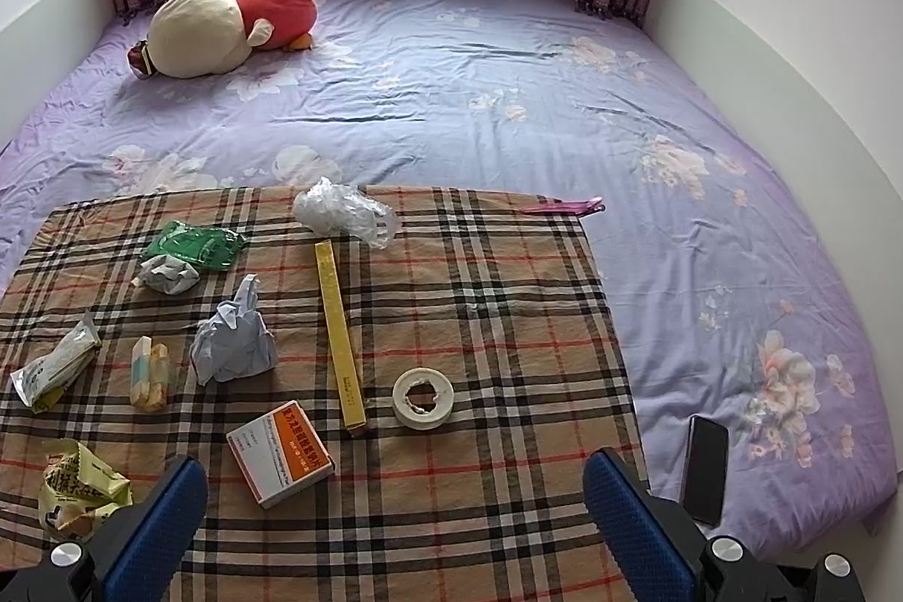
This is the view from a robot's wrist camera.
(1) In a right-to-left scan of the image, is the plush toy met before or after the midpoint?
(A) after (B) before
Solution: (A) after
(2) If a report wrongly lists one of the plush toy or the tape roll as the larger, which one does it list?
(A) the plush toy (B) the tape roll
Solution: (B) the tape roll
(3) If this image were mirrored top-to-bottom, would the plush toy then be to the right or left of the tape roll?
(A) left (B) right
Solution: (A) left
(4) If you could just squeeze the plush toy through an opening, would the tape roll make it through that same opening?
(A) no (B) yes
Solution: (B) yes
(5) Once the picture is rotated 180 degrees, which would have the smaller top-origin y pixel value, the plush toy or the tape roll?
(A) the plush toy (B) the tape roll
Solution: (B) the tape roll
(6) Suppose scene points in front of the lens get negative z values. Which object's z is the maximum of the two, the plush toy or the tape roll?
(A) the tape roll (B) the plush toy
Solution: (A) the tape roll
